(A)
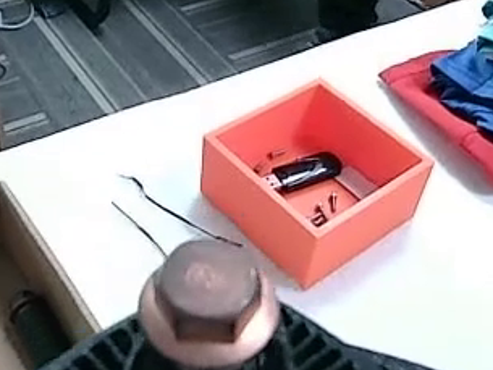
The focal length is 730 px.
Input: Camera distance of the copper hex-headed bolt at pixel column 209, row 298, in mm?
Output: 119
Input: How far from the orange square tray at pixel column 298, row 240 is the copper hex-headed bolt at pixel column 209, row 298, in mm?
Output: 287
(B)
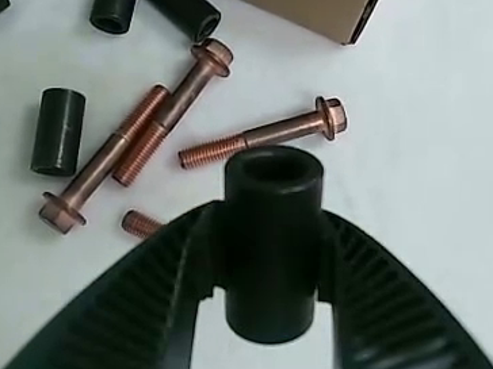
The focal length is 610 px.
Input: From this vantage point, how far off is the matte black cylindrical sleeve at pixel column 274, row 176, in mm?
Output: 140
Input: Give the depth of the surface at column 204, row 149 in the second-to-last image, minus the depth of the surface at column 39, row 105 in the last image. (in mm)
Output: 170
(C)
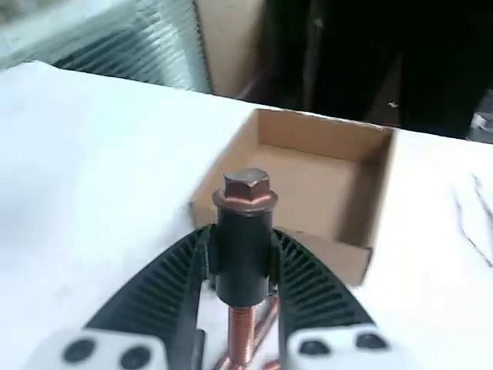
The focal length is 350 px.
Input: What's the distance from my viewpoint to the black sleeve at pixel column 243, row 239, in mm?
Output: 127
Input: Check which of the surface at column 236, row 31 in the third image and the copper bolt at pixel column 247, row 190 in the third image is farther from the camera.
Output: surface at column 236, row 31 in the third image
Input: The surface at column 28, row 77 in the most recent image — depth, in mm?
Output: 613
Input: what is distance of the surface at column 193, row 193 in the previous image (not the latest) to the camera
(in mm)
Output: 266
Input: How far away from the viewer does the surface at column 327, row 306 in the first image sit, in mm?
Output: 419
